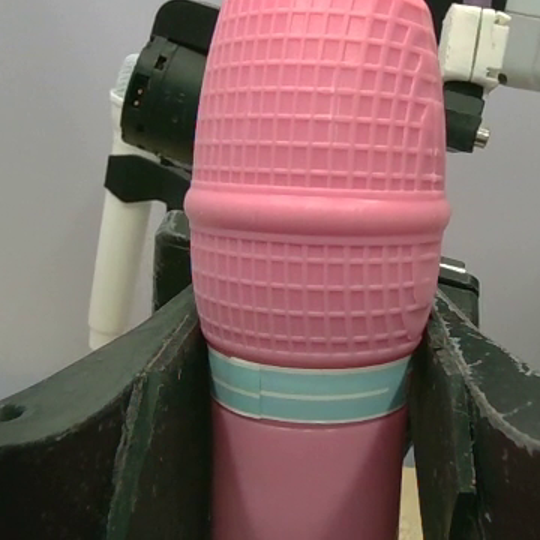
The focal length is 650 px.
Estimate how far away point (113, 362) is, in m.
0.090
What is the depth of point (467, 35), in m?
0.156
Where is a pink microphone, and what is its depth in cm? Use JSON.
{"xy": [317, 203], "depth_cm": 9.5}
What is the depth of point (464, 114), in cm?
15.6
